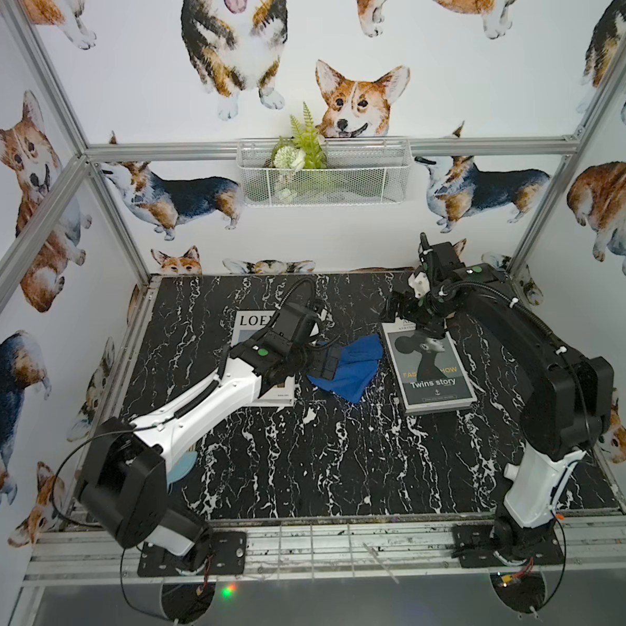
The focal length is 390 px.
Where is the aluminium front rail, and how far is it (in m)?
(613, 543), 0.776 m
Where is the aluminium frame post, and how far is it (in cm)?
(575, 143), 93.6 cm
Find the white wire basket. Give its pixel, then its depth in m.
(378, 170), 0.856 m
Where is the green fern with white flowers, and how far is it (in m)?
(304, 151), 0.833 m
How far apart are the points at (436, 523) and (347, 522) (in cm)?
18.3
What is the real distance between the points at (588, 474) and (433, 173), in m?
0.789
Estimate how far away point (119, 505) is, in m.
0.429
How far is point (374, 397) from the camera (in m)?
0.971
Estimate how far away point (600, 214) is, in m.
0.923
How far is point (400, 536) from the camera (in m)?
0.779
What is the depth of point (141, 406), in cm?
96.0
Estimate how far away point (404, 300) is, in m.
0.804
